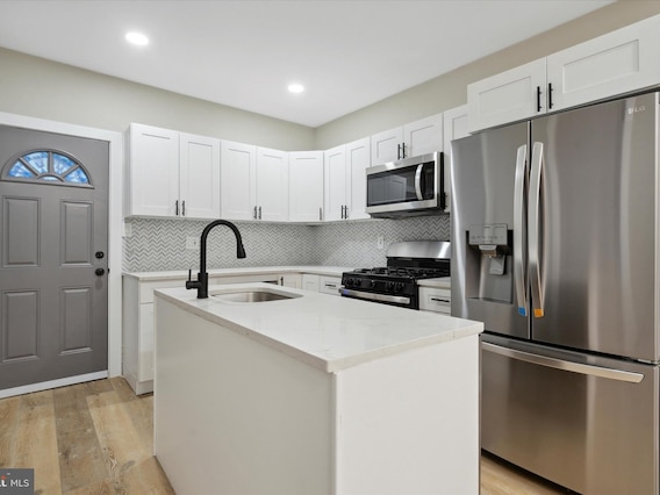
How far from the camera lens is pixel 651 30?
1655mm

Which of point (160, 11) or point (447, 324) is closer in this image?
point (447, 324)

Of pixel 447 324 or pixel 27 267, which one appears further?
pixel 27 267

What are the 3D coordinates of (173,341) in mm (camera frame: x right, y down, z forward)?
(-730, 437, 1822)

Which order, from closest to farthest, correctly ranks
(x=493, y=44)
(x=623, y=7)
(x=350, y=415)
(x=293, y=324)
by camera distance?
(x=350, y=415) → (x=293, y=324) → (x=623, y=7) → (x=493, y=44)

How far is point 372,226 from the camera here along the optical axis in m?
4.03

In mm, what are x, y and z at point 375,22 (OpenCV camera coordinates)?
(301, -1479, 2584)

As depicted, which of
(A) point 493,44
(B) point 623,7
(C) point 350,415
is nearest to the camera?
(C) point 350,415

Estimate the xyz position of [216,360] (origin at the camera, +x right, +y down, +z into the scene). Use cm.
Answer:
(-40, 40, 139)

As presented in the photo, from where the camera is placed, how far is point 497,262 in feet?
6.67

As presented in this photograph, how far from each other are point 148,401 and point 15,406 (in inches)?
35.3

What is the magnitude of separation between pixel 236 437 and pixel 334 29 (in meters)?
2.54

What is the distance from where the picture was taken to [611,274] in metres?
1.66

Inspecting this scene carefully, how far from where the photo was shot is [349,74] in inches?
132

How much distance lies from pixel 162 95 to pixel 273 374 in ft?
11.2

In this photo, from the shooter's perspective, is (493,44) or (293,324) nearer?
(293,324)

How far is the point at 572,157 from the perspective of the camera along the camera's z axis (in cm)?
177

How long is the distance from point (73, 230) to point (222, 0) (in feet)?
7.03

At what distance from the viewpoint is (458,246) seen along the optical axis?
2.20 metres

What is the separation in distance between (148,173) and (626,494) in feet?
11.8

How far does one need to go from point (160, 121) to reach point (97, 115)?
0.52 m

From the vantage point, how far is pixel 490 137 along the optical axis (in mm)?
2065

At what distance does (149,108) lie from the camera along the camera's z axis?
11.7ft
